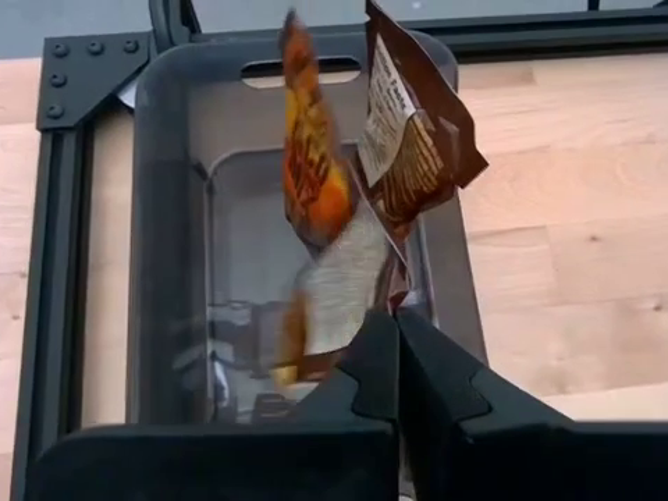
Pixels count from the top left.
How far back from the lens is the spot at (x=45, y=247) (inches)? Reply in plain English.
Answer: In camera coordinates, the spot at (x=45, y=247) has a depth of 9.3 inches.
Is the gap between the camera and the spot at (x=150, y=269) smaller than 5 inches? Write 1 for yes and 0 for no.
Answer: 0
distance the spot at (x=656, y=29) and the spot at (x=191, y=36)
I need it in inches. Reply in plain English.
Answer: The direct distance between the spot at (x=656, y=29) and the spot at (x=191, y=36) works out to 11.3 inches.
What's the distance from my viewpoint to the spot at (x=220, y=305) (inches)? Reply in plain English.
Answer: In camera coordinates, the spot at (x=220, y=305) has a depth of 9.6 inches.
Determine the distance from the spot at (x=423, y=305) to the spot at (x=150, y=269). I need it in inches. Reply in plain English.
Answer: The distance from the spot at (x=423, y=305) to the spot at (x=150, y=269) is 5.7 inches.
